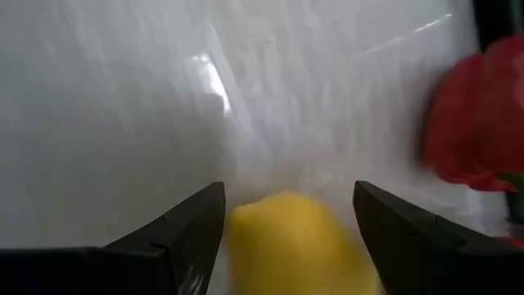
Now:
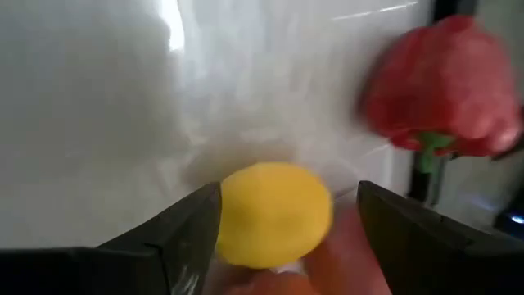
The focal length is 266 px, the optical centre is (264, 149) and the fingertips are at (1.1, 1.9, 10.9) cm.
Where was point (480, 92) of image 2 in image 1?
out of view
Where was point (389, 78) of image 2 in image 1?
[447, 117]
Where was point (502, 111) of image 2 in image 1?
out of view
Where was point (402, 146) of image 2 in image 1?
[489, 190]
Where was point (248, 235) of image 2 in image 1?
out of view
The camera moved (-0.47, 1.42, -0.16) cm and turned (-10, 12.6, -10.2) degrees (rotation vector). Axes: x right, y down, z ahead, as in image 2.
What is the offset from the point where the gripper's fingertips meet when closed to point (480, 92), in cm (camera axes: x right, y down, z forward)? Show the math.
Match in image 1: out of view, so can't triangulate
Depth by eye ~ 12.5 cm
Right of the camera ~ 10.3 cm
Down from the camera ~ -2.7 cm
Offset = (right, down, depth) - fingertips = (10.3, -2.7, 12.5) - (1.1, 1.9, 10.9) = (9.2, -4.6, 1.6) cm
Between the fingers? no
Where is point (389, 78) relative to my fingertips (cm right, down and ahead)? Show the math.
Match in image 1: (447, 117)
Lens distortion: small
Corrected for the turn = (447, 117) rotated by (10, -12.6, 10.2) degrees = (381, 101)
Shift in y = 101 - 78 = 23 px
Pixels from centre = 101 - 149 = -48 px
Depth = (focal length * move down - pixels from centre * move ahead) / shift = (266 * 1.42 - (-48) * (-0.16)) / 23 = (377.72 - 7.68) / 23 = 370.04 / 23 = 16.1 cm
Right of the camera = (x - centre x) * depth / focal length = (389 - 264) * 16.1 / 266 = 7.6 cm
Down from the camera = (y - centre y) * depth / focal length = (78 - 149) * 16.1 / 266 = -4.3 cm
Offset = (right, down, depth) - fingertips = (7.6, -4.3, 16.1) - (1.1, 1.9, 10.9) = (6.5, -6.2, 5.2) cm
Between the fingers? no
